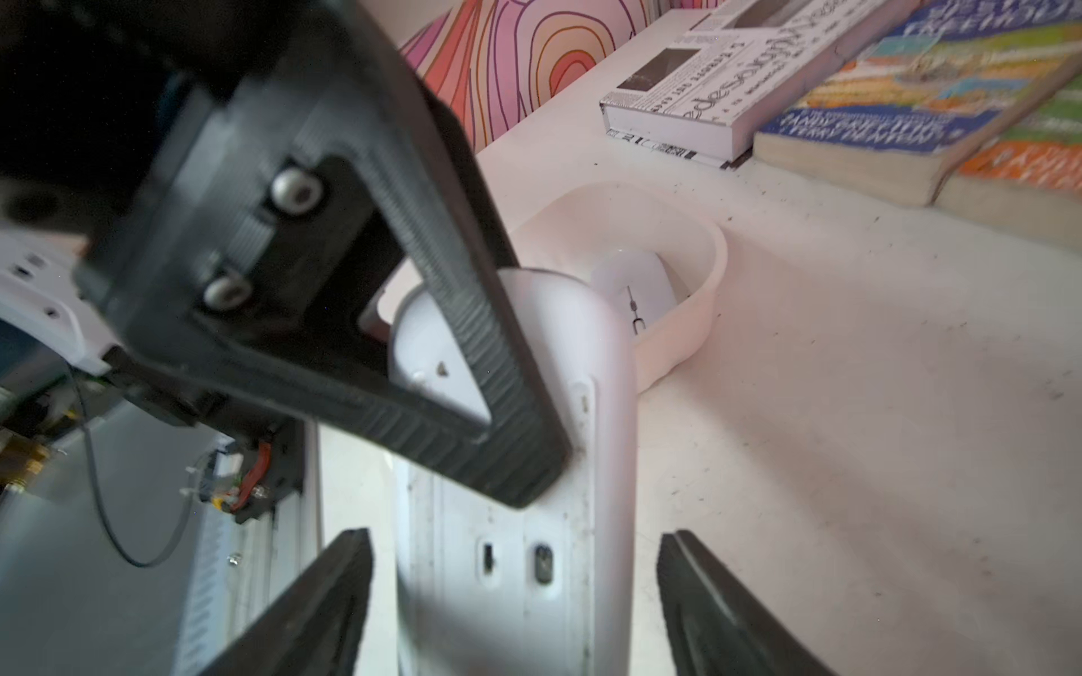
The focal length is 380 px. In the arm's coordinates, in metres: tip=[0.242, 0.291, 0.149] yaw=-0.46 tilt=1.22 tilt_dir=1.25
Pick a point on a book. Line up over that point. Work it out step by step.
Book: pixel (971, 64)
Where the gripper would land: (524, 552)
Error right in the image ≈ 0.302 m
Error up in the image ≈ 0.286 m
Image right, in the arm's axes = (cos(yaw), sin(yaw)) = (cos(-0.46), sin(-0.46)) = (0.896, -0.444)
Image up, in the arm's axes = (-sin(yaw), cos(yaw)) = (0.444, 0.896)
Move = error right · image right + error up · image up = 0.302 · (0.896, -0.444) + 0.286 · (0.444, 0.896) = (0.398, 0.122) m
Goal = tip + move = (0.242, 0.291) + (0.398, 0.122) = (0.640, 0.413) m
Length of the move = √(0.398² + 0.122²) = 0.416 m
Lined up before the move (within 0.02 m)? 0.416 ≥ 0.02, so no
